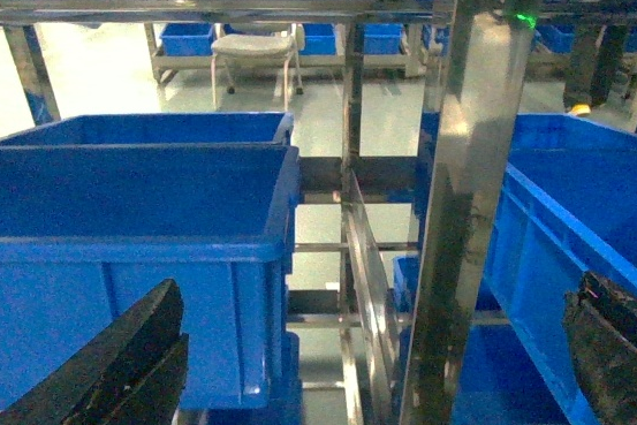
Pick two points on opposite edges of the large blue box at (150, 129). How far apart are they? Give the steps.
Physical size ≈ 47.3 cm
Edge pixels: (30, 130), (293, 128)
Size in the image = √((293 - 30)² + (130 - 128)²) = 263 px
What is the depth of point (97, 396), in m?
0.068
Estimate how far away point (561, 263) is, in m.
0.420
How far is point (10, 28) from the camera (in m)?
0.866
